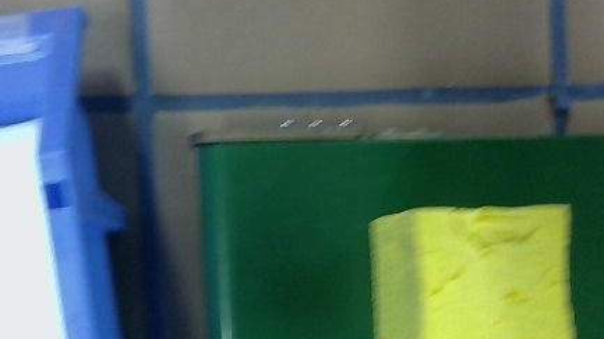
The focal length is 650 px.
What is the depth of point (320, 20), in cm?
37.1
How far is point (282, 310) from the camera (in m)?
0.304
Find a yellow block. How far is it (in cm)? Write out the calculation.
Position in the image: (469, 282)
Edge pixels: (373, 287), (568, 279)
Span in the image = sqrt((568 - 373)^2 + (287 - 279)^2) = 195 px
True span ≈ 8.3 cm
Depth = focal length * true span / span in the image = 650 * 8.3 / 195 = 27.7 cm
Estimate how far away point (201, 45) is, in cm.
37.0
